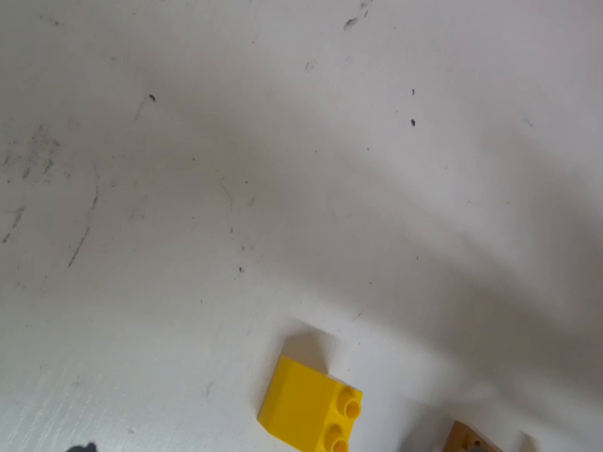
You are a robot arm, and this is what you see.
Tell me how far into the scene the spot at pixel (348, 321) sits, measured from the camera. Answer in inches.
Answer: Estimated at 7.8 inches.
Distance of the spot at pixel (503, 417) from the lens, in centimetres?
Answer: Around 26.0 centimetres.
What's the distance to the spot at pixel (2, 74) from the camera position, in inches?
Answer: 5.1 inches or so.
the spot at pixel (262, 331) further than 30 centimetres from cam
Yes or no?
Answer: No
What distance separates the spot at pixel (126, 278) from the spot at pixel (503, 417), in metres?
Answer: Around 0.263 metres, point to point.
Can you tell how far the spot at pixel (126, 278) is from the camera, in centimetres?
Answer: Roughly 14.5 centimetres from the viewpoint.
